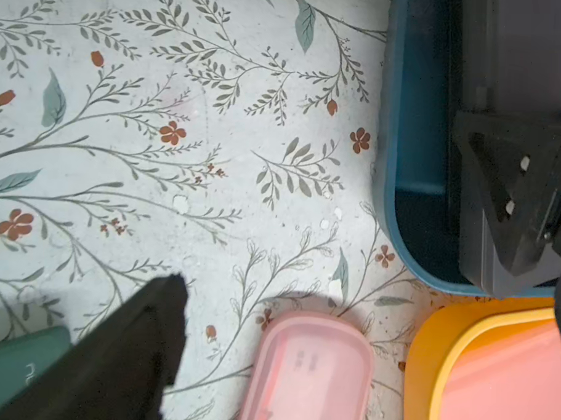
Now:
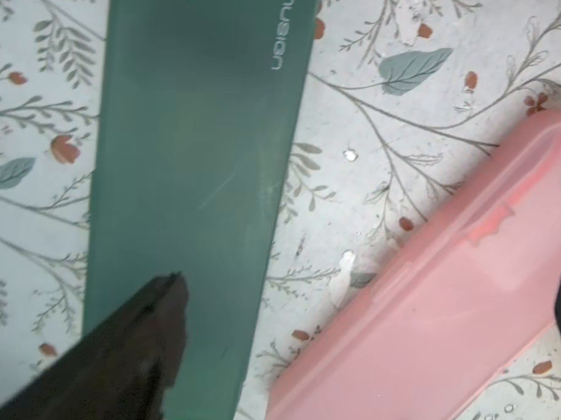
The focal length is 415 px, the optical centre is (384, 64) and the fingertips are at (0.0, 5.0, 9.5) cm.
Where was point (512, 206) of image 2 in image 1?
[268, 409]
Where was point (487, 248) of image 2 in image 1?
out of view
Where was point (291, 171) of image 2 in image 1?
out of view
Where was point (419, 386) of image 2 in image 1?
out of view
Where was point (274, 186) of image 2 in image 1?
out of view
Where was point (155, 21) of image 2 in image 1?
out of view
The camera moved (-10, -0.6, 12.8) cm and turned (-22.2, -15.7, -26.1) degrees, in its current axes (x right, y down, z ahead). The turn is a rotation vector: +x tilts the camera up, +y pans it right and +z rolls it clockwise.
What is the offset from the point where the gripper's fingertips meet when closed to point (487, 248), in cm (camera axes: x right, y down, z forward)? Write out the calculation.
Match in image 1: out of view, so can't triangulate
Estimated depth ~ 18.2 cm
Right of the camera ~ 4.6 cm
Down from the camera ~ 7.6 cm
From the fingertips = (right, down, depth) - fingertips = (4.6, 7.6, 18.2) - (0.0, 5.0, 9.5) = (4.6, 2.6, 8.7) cm
If I closed now, would that point be between the fingertips? no
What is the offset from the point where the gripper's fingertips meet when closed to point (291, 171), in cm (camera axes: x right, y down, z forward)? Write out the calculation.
Match in image 1: out of view, so can't triangulate
Estimated depth ~ 18.5 cm
Right of the camera ~ -4.1 cm
Down from the camera ~ 4.5 cm
From the fingertips = (right, down, depth) - fingertips = (-4.1, 4.5, 18.5) - (0.0, 5.0, 9.5) = (-4.1, -0.5, 9.0) cm
If I closed now, would that point be between the fingertips? no
